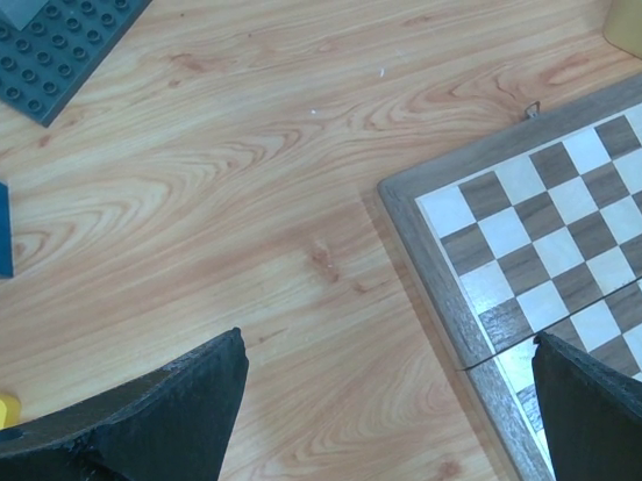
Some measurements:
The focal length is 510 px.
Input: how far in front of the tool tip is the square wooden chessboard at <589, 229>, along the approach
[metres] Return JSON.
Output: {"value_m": 0.184}
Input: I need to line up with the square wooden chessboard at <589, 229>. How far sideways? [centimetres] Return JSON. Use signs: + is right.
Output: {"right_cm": 14.5}
